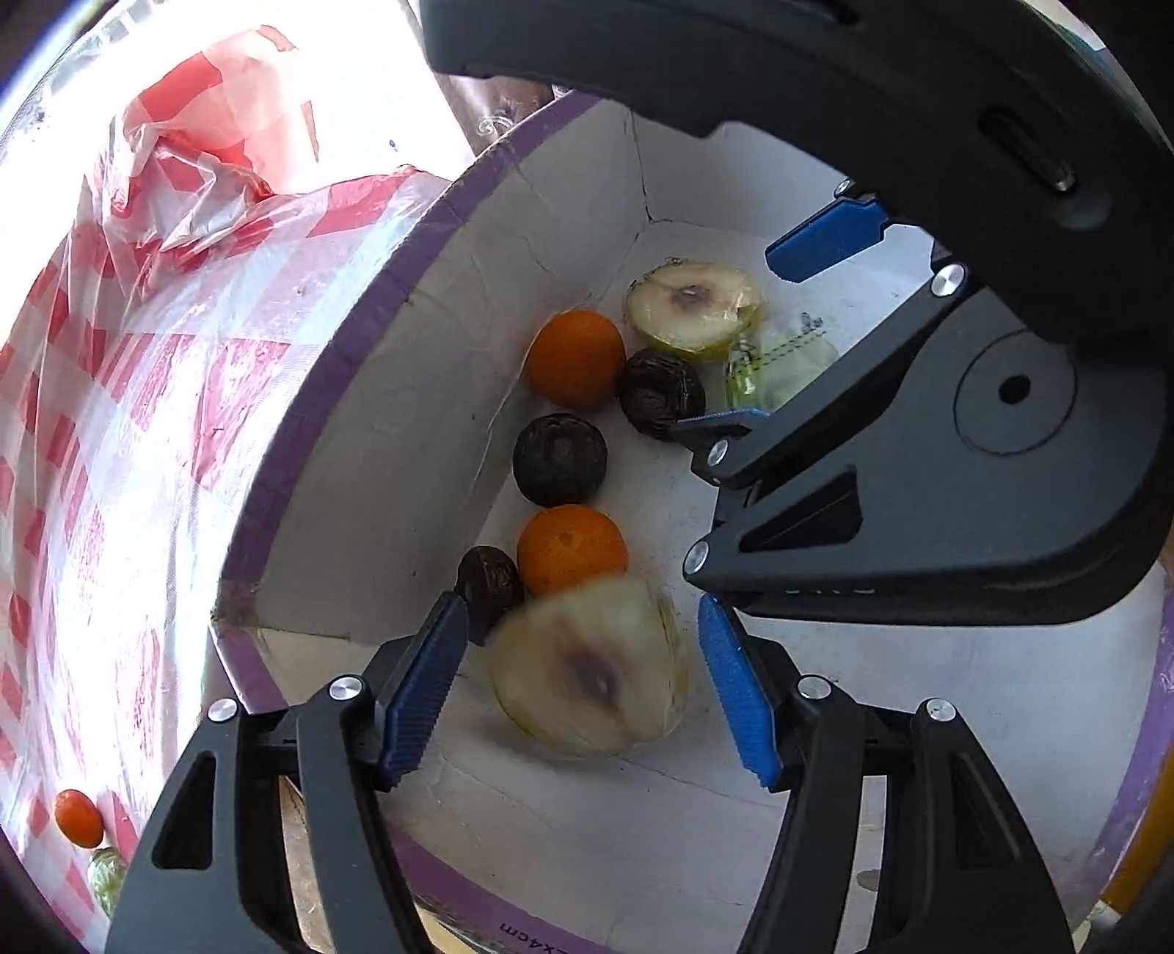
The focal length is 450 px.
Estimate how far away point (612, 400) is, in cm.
20.8
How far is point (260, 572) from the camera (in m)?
0.097
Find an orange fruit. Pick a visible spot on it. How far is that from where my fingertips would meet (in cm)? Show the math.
Where the fingertips would meet: at (588, 604), depth ≈ 13.1 cm
Orange fruit: at (569, 544), depth ≈ 15.9 cm
Ahead = object depth - fingertip depth = 15.9 - 13.1 = 2.8 cm
Right of the fingertips ≈ -0.7 cm
Down from the fingertips ≈ -1.4 cm
Total distance = sqrt(ahead^2 + right^2 + down^2) = sqrt(2.8^2 + (-0.7)^2 + (-1.4)^2) = 3.2 cm
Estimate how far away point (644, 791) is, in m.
0.144
